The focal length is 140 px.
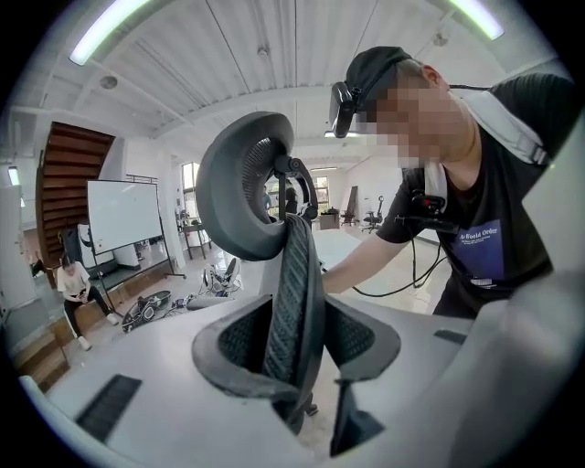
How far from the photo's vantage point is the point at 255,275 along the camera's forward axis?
7.066ft

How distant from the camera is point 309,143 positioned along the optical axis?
347.2 centimetres

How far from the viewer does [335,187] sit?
4935mm

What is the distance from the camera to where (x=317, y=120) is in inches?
101.28

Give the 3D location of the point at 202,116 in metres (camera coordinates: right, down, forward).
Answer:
(-1.481, -1.850, 1.636)

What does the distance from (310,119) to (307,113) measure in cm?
23.3

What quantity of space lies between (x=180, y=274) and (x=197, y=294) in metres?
0.839

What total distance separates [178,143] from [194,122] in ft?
4.020

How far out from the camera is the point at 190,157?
290.3 centimetres

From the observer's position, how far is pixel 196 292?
160.5 centimetres

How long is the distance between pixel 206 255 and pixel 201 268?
2.864 ft

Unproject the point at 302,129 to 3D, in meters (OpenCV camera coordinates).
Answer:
(0.216, -2.462, 2.959)

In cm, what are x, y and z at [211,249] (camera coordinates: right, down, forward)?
(-236.3, 59.0, 365.6)

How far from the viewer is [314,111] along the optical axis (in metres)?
2.274

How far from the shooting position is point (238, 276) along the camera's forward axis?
6.913 ft

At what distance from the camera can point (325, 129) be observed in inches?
117.18

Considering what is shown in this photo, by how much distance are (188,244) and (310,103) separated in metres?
4.071
